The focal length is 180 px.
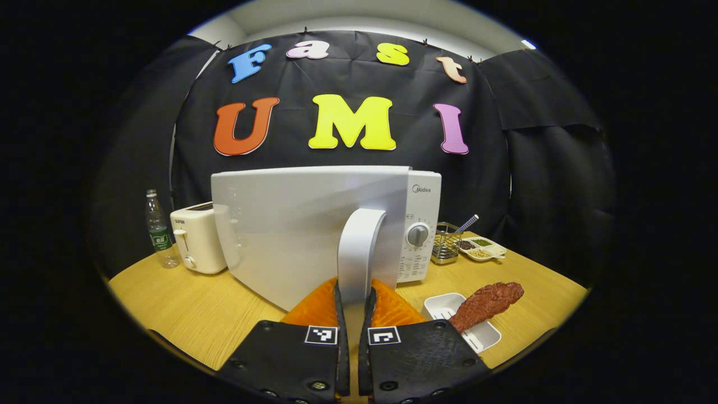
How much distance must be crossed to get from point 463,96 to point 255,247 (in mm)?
1092

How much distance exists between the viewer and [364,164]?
65.4cm

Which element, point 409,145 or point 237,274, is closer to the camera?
point 237,274

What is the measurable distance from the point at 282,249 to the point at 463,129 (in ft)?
2.94

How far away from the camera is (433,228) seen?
28.8cm

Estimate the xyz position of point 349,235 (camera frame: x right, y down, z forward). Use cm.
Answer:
(-0.4, 2.1, 10.8)

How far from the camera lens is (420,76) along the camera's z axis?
0.64 metres

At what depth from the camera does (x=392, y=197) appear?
123mm

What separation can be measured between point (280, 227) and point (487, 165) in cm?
93.9

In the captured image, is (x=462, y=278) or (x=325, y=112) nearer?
(x=462, y=278)

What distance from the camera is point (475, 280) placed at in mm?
298

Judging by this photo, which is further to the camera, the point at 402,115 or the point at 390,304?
the point at 402,115

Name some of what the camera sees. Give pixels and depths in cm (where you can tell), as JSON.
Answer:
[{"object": "food", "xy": [486, 302], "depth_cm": 15.7}, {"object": "divided dish", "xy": [484, 248], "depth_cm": 41.7}, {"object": "wire basket", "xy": [445, 244]}, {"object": "microwave oven", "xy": [418, 224], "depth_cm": 28.1}, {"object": "white tray", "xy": [442, 307], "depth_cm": 21.6}]

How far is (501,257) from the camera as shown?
337 millimetres

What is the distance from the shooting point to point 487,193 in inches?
27.98

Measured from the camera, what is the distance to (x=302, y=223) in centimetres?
14.3

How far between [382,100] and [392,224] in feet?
2.41

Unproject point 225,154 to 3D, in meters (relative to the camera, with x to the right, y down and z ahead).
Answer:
(-0.524, -0.229, 0.550)
